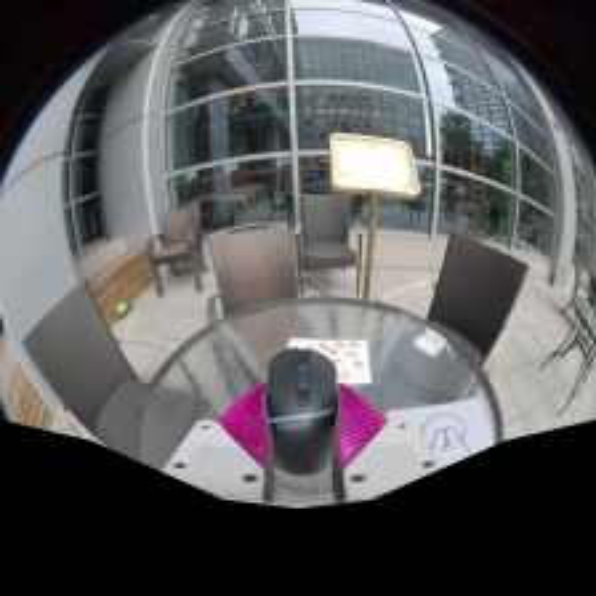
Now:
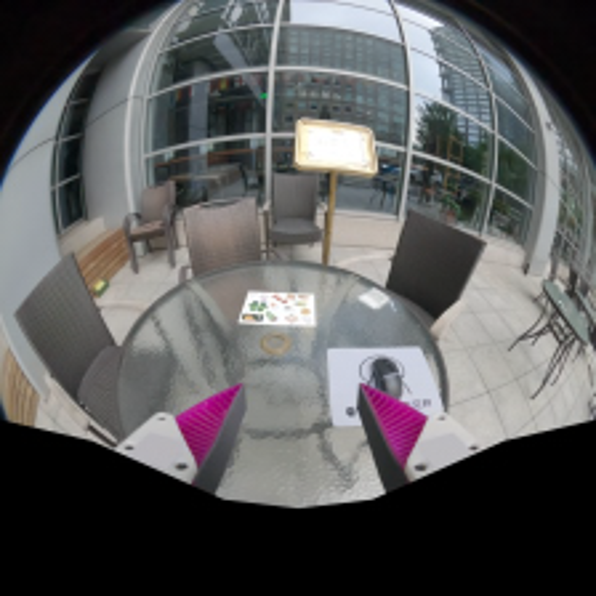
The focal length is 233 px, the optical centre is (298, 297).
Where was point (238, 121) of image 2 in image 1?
[259, 139]
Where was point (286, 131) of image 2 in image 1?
[310, 149]
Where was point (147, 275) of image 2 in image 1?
[173, 299]
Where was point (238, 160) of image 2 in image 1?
[262, 180]
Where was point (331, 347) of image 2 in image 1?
[391, 407]
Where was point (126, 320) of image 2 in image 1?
[150, 347]
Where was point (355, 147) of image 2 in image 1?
[394, 165]
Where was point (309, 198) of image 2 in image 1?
[342, 219]
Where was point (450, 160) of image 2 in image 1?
[474, 172]
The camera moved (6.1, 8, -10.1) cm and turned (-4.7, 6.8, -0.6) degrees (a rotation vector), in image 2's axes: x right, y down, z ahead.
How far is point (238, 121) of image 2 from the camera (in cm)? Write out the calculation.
Match in image 1: (259, 139)
Lens distortion: too large to triangulate
Depth ≈ 394.9 cm
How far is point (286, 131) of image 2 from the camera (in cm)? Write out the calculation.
Match in image 1: (310, 149)
Lens distortion: too large to triangulate
Depth ≈ 230.4 cm
